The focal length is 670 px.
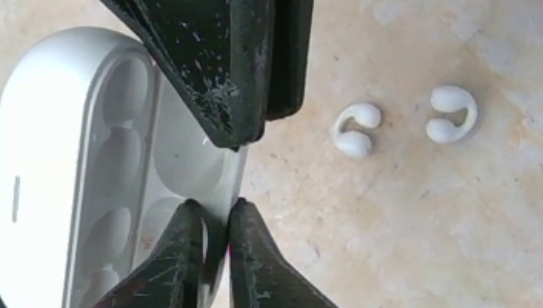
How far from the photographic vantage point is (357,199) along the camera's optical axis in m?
0.345

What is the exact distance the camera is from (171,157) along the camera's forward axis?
144 mm

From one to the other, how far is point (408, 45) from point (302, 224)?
4.21 inches

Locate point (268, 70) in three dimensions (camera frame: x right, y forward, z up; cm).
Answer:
(-0.1, 11.9, 1.5)

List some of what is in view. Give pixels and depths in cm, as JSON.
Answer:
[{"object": "open white charging case", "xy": [48, 136], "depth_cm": 12.2}, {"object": "white earbuds", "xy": [357, 128], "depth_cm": 34.4}]

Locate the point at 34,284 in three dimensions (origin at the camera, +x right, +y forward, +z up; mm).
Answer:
(-47, 129, -25)

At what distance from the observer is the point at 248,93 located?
11.9 cm

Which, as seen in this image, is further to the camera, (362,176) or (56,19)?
(56,19)

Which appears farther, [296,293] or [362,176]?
[362,176]

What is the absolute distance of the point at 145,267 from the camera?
10.4cm

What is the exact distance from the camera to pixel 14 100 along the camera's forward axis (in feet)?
0.407

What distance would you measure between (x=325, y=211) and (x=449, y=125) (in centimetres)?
7.7

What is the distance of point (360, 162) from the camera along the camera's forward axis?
13.55 inches

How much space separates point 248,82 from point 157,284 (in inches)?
1.57

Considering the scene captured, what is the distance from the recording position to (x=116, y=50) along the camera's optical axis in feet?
0.406

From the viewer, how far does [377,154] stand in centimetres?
34.2

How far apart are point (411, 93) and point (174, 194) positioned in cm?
21.3

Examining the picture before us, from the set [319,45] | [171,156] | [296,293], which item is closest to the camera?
[296,293]
